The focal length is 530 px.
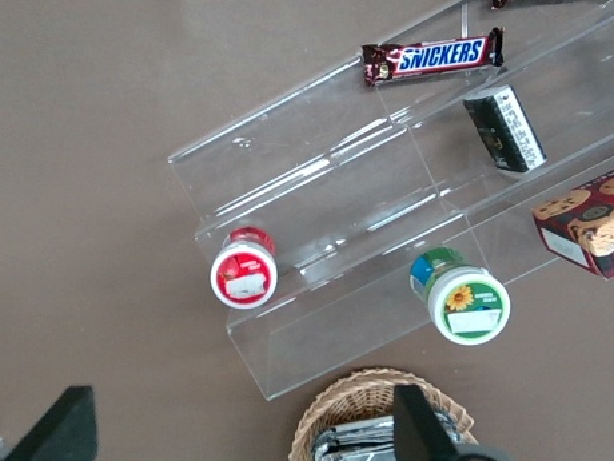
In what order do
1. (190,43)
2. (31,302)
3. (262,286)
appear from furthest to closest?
(31,302) → (190,43) → (262,286)

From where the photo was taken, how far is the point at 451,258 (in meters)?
0.394

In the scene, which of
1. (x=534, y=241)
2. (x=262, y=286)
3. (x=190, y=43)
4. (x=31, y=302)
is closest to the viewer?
(x=262, y=286)

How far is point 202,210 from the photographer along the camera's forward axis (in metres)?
0.568

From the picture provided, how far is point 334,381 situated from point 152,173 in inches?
12.17

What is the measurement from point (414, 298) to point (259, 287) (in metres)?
0.166

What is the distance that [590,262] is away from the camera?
0.377m

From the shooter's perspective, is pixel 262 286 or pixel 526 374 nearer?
pixel 262 286

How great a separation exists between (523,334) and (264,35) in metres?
0.435

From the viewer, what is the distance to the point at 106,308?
1.925 ft

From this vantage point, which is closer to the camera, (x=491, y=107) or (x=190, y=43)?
(x=491, y=107)

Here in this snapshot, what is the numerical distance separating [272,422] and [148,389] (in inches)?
5.83

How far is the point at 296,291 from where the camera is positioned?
1.779 ft

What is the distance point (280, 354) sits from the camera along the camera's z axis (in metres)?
0.508

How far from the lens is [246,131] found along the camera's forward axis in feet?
1.806

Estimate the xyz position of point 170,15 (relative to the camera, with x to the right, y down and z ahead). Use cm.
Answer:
(-13.9, -21.9, 52.6)

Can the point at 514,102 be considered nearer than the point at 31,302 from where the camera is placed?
Yes

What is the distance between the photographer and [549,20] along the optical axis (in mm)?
541

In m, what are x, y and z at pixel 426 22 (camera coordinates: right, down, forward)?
(0.121, -0.213, 0.539)

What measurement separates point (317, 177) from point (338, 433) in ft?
0.892

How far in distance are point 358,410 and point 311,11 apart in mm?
441

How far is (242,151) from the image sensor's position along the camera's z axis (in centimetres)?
55.6

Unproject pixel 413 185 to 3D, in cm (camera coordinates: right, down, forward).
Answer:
(11.4, -4.9, 57.6)
